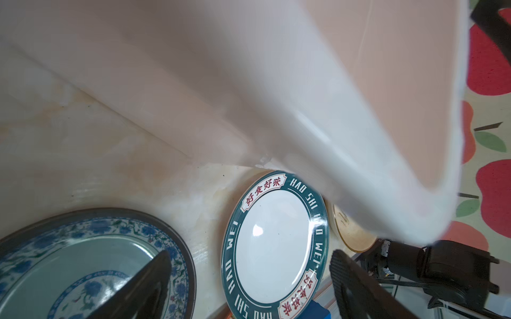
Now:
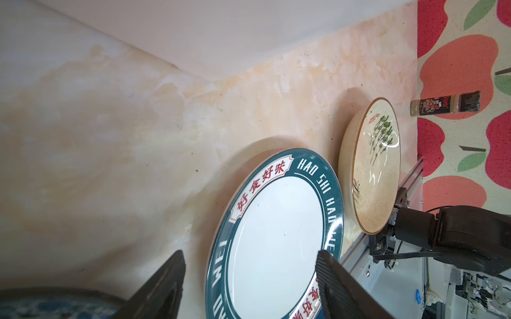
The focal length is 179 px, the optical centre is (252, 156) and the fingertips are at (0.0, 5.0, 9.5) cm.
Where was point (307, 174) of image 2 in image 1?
[298, 191]
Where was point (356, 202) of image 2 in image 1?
[343, 225]
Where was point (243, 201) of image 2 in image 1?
[250, 199]
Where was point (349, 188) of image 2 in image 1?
[334, 213]
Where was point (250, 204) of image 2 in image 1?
[254, 203]
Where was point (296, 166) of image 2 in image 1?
[289, 183]
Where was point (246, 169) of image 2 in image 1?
[252, 179]
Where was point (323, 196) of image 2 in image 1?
[311, 211]
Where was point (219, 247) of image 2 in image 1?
[233, 224]
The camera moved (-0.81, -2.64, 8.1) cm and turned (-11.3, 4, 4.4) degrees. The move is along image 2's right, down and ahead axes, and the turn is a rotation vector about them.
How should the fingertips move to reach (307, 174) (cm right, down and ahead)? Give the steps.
Same point in image 1: (298, 191)
Lens distortion: small
Corrected for the turn = (298, 191) rotated by (11.3, -4, -4.4) degrees = (285, 152)
Shift in x = 285 - 307 = -22 px
Pixels from centre = 285 - 252 = 33 px
Depth = (focal length * move right - pixels from centre * move ahead) / shift = (179 * (-0.81) - 33 * 8.1) / (-22) = (-144.99 - 267.3) / (-22) = -412.29 / (-22) = 18.7 cm
Right of the camera = (x - centre x) * depth / focal length = (307 - 252) * 18.7 / 179 = 5.7 cm
Down from the camera = (y - centre y) * depth / focal length = (174 - 156) * 18.7 / 179 = 1.9 cm
Offset = (right, down, depth) - fingertips = (5.7, 1.9, 18.7) - (0.0, 5.0, 9.5) = (5.7, -3.1, 9.2) cm
Would the fingertips close on that exact spot? no
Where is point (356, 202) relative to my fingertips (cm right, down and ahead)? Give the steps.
Same point in image 1: (343, 225)
Lens distortion: small
Corrected for the turn = (343, 225) rotated by (11.3, -4, -4.4) degrees = (327, 179)
Shift in x = 327 - 356 = -29 px
Pixels from centre = 327 - 252 = 75 px
Depth = (focal length * move right - pixels from centre * move ahead) / shift = (179 * (-0.81) - 75 * 8.1) / (-29) = (-144.99 - 607.5) / (-29) = -752.49 / (-29) = 25.9 cm
Right of the camera: about 15.1 cm
Down from the camera: about 6.4 cm
Offset = (right, down, depth) - fingertips = (15.1, 6.4, 25.9) - (0.0, 5.0, 9.5) = (15.1, 1.4, 16.4) cm
Would the fingertips close on that exact spot? no
